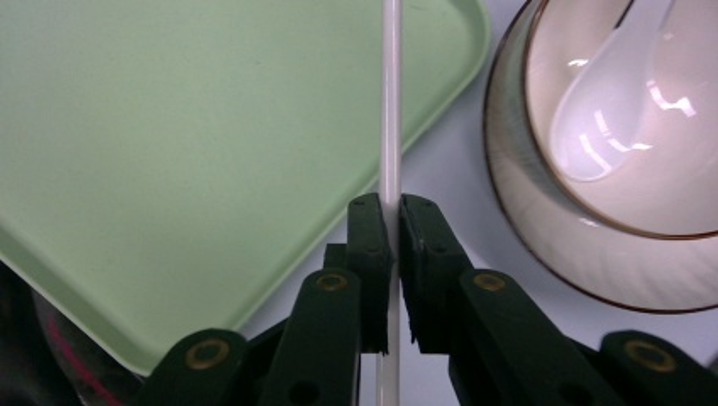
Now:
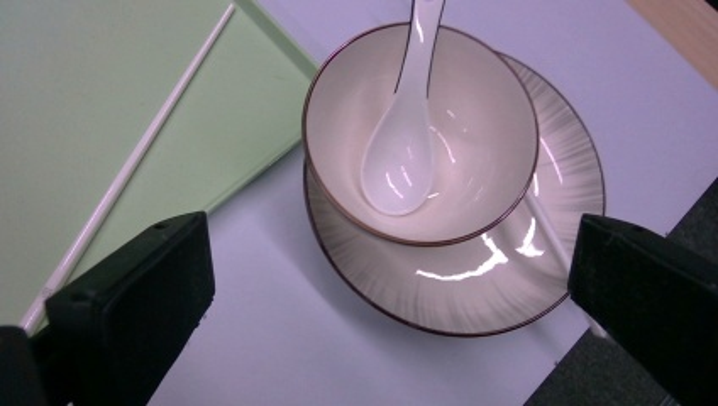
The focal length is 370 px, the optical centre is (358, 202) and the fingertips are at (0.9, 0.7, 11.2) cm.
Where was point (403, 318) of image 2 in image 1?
[592, 292]
